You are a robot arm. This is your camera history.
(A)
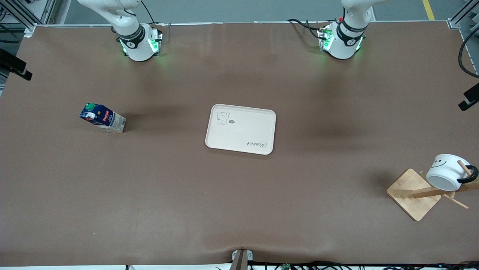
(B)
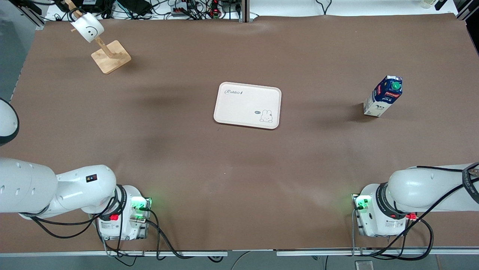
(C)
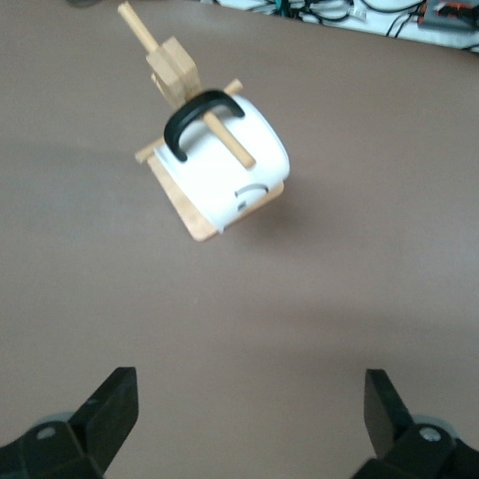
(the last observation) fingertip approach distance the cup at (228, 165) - 15 centimetres
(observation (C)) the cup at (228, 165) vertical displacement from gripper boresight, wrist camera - up by 11 centimetres
